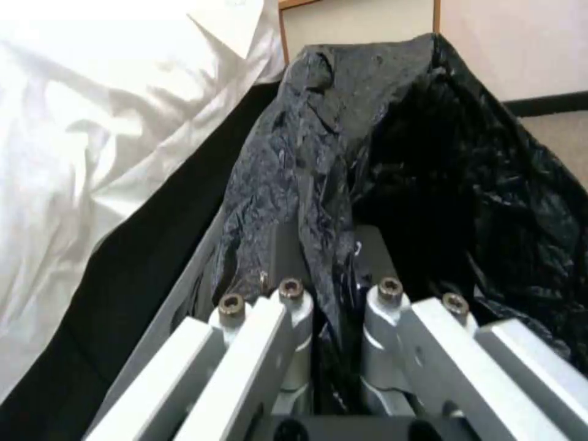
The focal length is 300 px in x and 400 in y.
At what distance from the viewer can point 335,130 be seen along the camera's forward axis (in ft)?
0.446

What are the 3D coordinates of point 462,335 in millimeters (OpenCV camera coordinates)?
(42, 21, 73)

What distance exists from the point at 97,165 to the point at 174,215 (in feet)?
0.612

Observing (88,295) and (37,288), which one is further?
(88,295)

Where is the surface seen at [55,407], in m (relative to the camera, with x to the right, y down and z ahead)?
(-0.271, 0.161, 0.339)

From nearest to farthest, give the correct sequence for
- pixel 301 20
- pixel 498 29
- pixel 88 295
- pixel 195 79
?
pixel 88 295
pixel 195 79
pixel 301 20
pixel 498 29

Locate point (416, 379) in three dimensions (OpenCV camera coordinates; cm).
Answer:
(3.4, 3.3, 8.2)

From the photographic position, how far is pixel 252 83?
64.7 centimetres

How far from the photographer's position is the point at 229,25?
0.518 m

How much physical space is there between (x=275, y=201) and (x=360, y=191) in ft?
0.129

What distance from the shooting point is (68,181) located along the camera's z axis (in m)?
0.295

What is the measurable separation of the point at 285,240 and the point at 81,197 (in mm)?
290

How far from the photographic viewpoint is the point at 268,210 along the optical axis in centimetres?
13.3

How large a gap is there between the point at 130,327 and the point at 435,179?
1.413 feet

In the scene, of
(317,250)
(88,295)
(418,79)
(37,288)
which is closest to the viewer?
(317,250)

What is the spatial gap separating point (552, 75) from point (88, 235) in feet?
4.231

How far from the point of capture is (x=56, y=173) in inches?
11.20

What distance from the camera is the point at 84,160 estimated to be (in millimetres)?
314

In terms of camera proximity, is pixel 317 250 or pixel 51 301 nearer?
pixel 317 250

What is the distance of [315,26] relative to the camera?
2.513 feet

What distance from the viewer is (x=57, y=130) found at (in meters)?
0.292

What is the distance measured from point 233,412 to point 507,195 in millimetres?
178

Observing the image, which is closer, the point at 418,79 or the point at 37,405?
the point at 418,79
